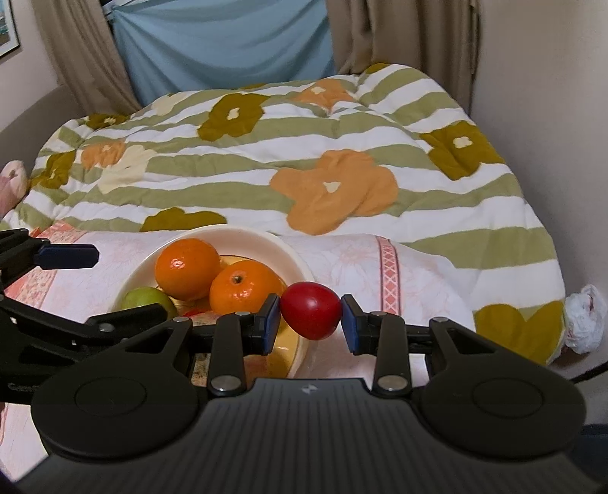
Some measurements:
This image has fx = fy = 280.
**quick q: the red fruit at (311,315) under 2 inches from the cam?**
No

**From the camera, how far is the spot at (349,158)? Tell me briefly.**
It's 25.6 inches away.

**Depth to the spot at (478,145), please. Tell me briefly.**
About 23.6 inches from the camera.

**Camera-to-spot at (135,47) range? Tell me briefly.**
The spot at (135,47) sits about 42.3 inches away.

